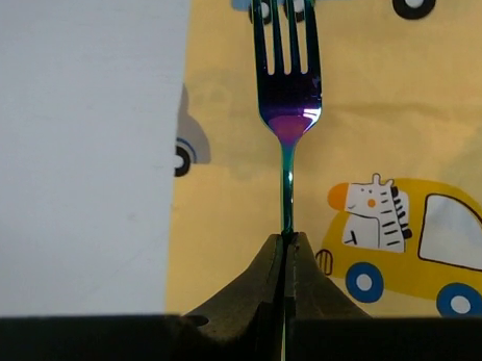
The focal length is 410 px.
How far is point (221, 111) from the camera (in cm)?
21.6
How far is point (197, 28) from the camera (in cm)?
22.2
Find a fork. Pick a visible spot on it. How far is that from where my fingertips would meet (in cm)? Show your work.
Where the fingertips would meet: at (289, 242), depth ≈ 14.9 cm
Fork: at (288, 97), depth ≈ 14.1 cm
Forward = object depth - fingertip depth = 14.1 - 14.9 = -0.8 cm
Right of the fingertips ≈ 0.0 cm
Down from the fingertips ≈ -5.1 cm
Straight-line distance = √(forward² + right² + down²) = √((-0.8)² + 0.0² + (-5.1)²) = 5.2 cm
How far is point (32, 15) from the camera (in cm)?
27.4
